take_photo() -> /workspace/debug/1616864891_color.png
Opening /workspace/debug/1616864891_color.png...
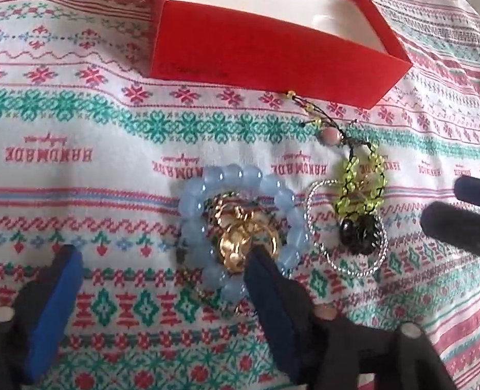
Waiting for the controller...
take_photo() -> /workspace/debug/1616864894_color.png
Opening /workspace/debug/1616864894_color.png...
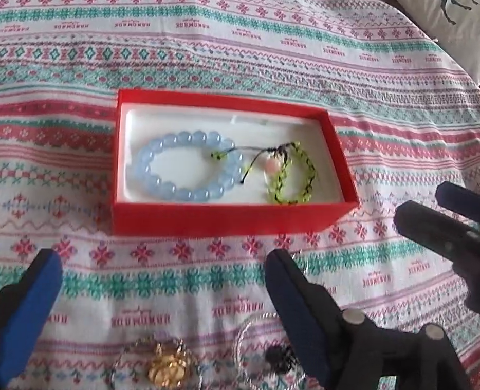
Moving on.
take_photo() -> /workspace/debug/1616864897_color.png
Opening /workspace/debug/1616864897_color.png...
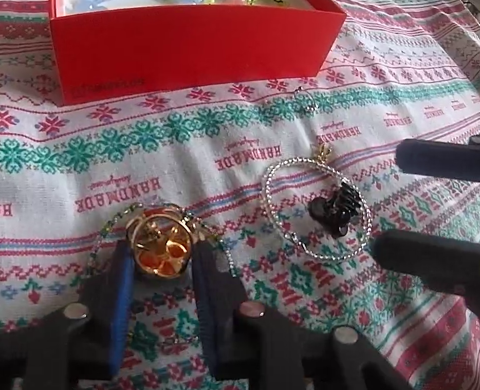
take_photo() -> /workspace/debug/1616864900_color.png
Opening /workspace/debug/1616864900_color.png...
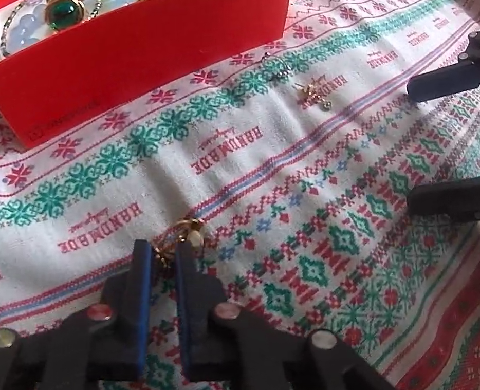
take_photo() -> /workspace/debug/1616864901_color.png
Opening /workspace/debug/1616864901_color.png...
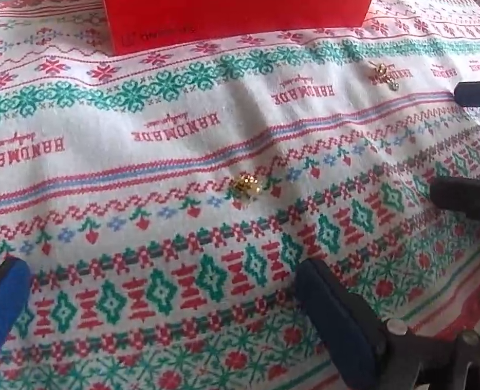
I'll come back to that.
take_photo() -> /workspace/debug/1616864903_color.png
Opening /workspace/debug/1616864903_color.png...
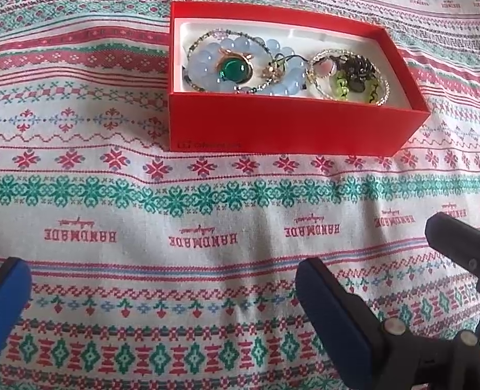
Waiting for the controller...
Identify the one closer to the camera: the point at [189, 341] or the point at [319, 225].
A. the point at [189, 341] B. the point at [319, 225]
A
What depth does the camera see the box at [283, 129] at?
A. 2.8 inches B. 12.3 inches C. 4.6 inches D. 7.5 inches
D
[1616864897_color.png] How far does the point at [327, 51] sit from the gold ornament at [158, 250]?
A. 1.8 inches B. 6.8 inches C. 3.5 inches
B
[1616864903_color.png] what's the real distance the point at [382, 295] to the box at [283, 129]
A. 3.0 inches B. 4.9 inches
B
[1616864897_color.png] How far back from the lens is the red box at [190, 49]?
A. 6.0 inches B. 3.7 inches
A
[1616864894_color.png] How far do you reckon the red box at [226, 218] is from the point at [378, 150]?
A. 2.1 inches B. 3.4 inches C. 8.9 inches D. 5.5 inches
C
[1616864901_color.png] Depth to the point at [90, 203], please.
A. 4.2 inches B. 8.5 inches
A
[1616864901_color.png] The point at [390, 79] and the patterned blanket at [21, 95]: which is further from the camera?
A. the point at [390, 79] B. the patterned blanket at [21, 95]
A
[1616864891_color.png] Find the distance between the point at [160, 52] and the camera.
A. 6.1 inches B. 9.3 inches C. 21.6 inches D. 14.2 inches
A
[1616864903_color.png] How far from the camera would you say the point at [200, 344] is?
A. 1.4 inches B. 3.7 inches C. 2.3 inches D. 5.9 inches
D
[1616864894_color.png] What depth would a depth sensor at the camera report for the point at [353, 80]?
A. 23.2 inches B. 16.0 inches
B
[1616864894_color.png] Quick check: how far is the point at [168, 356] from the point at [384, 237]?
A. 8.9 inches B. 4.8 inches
A
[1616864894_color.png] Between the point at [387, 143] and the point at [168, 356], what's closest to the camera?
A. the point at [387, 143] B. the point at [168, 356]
B
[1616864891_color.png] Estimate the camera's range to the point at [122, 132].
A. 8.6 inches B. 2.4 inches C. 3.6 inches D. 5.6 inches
D
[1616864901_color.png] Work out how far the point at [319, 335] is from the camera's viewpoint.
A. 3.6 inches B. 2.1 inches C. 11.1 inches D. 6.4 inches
A
